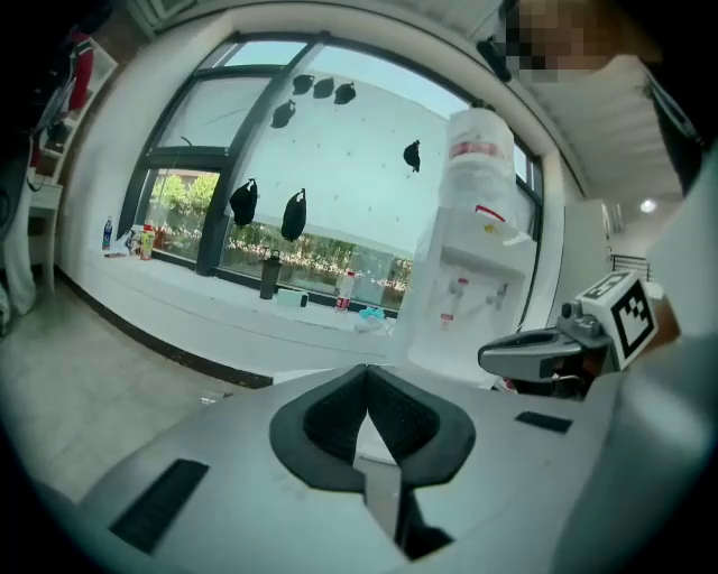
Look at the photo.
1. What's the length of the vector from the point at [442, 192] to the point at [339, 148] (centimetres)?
Approx. 76.6 cm.
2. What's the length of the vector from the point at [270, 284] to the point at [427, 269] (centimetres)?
Approx. 68.9 cm.
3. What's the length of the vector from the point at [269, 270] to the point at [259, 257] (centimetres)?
Approx. 22.9 cm.
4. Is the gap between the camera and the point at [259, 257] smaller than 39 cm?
No.
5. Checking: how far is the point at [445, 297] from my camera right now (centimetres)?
Approx. 40.6 cm.
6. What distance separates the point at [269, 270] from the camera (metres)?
Approx. 0.725 m.
